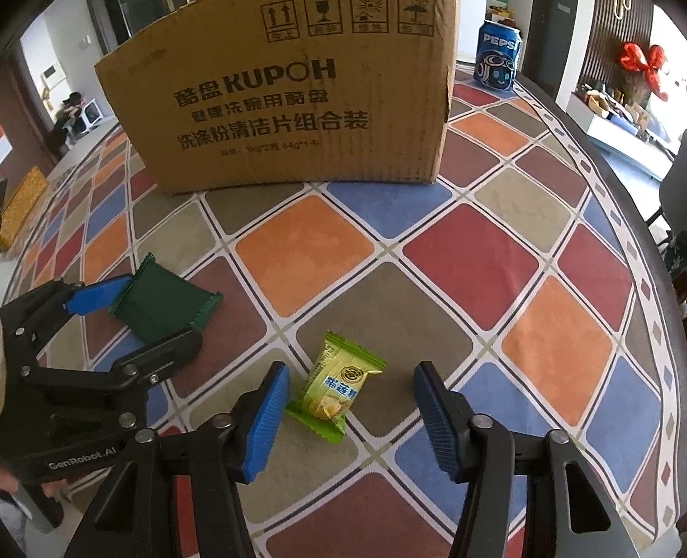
The spot at 352,170 sits 17.7cm from the camera.
Looking through the camera, the spot at 314,250 is about 16.2cm away.
Measured from the camera, the spot at 145,189 is 23.2cm away.
